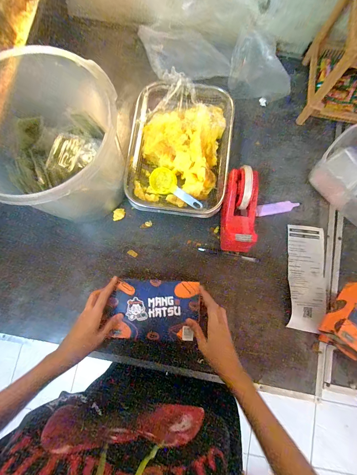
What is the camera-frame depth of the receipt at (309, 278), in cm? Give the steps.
Edge pixels: (307, 226), (306, 332)
True size across the line of sight ≈ 22.5 cm
Apparent size = √((307 − 306)² + (332 − 226)²) = 106 px
Focal length ≈ 250 px
Distance = focal length × true size / apparent size = 250 × 22.5 / 106 = 53.1 cm
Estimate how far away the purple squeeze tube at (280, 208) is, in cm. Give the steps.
Edge pixels: (256, 212), (299, 204)
True size across the line of sight ≈ 9.9 cm
Apparent size = √((299 − 256)² + (212 − 204)²) = 44 px
Distance = focal length × true size / apparent size = 250 × 9.9 / 44 = 56.2 cm
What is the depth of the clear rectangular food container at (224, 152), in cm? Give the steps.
Edge pixels: (195, 83), (194, 217)
True size across the line of sight ≈ 29.6 cm
Apparent size = √((195 − 194)² + (217 − 83)²) = 134 px
Distance = focal length × true size / apparent size = 250 × 29.6 / 134 = 55.2 cm
